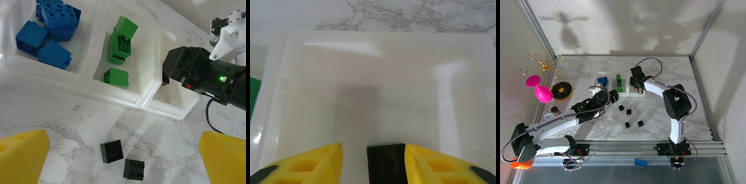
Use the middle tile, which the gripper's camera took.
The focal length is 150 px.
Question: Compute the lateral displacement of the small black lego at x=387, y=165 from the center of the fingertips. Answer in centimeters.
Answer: Right by 1.0 centimeters

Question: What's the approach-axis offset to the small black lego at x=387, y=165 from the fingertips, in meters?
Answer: Around 0.014 meters

